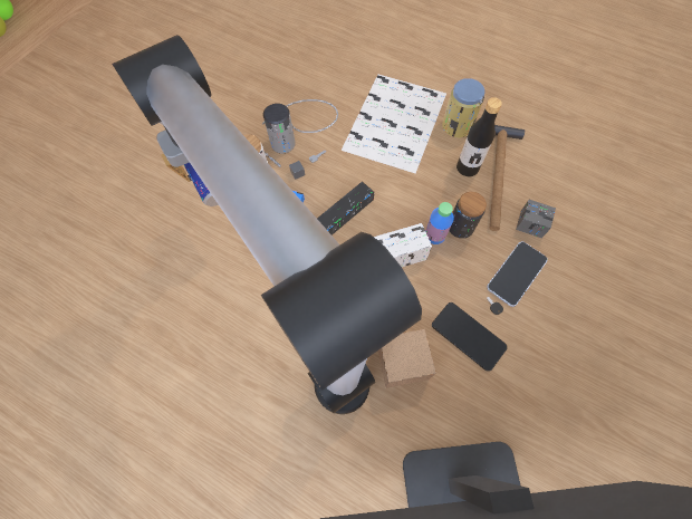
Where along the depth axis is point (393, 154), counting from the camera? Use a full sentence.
By my estimate, point (393, 154) is 113.9 centimeters from the camera.
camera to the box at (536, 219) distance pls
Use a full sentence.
By my estimate, the box at (536, 219) is 99.6 centimeters from the camera.
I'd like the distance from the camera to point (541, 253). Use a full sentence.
Relative to the camera, point (541, 253) sits at a depth of 100.9 centimeters.
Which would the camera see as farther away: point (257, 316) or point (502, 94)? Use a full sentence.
Looking at point (257, 316) and point (502, 94), the one further back is point (502, 94).
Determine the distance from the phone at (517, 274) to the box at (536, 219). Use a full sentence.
The real-world distance between the phone at (517, 274) and the box at (536, 219) is approximately 13.7 centimeters.
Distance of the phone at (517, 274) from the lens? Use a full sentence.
The phone at (517, 274) appears at a camera distance of 98.9 centimeters.
